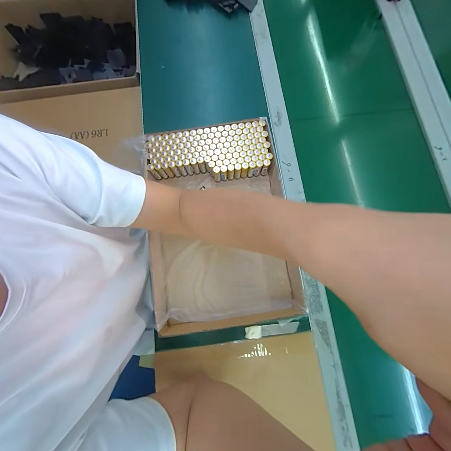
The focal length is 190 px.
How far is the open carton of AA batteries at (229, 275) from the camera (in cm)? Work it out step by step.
Endpoints: (202, 127), (232, 327)
Real size ~ 39.9 cm
Apparent size = sqrt((232 - 202)**2 + (327 - 127)**2) = 202 px
Distance = focal length * real size / apparent size = 190 * 39.9 / 202 = 37.5 cm
